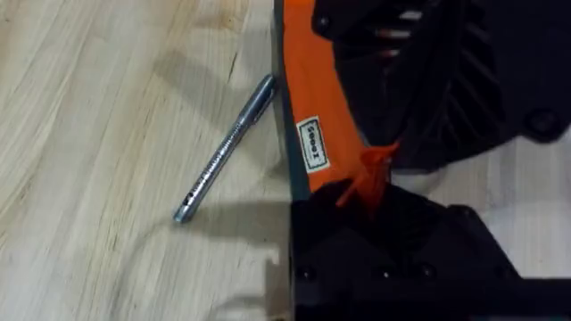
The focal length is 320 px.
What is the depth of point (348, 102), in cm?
16.9
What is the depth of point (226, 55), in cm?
29.1
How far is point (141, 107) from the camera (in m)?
0.279
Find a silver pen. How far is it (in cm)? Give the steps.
Pixel: (223, 152)
Opposite edges: (180, 222), (274, 78)
Apparent span = √((274 - 180)² + (222 - 78)²) = 172 px
Physical span ≈ 14.0 cm
Distance = focal length · physical span / apparent span = 320 · 14.0 / 172 = 26.0 cm
